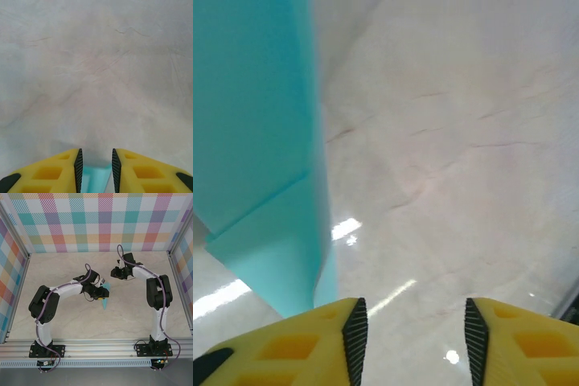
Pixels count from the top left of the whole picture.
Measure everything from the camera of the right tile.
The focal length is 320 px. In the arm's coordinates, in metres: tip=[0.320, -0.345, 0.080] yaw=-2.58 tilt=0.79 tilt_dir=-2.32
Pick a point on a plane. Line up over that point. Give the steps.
Plane: at (241, 120)
Going straight down, the gripper lands at: (317, 251)
Offset right in the picture ≈ -0.023 m
Offset up in the picture ≈ 0.054 m
Picture right, in the arm's axes = (cos(yaw), sin(yaw)) = (cos(-2.58), sin(-2.58)) = (-0.846, -0.533)
Picture up, in the arm's axes = (-sin(yaw), cos(yaw)) = (0.533, -0.846)
Move = offset right · picture right + offset up · picture up = -0.023 · (-0.846, -0.533) + 0.054 · (0.533, -0.846) = (0.048, -0.033) m
Target = tip + move = (0.320, -0.345) + (0.048, -0.033) = (0.368, -0.378) m
Distance to move = √(0.048² + (-0.033)²) = 0.058 m
Lined up before moving (within 0.02 m)? 0.058 ≥ 0.02, so no
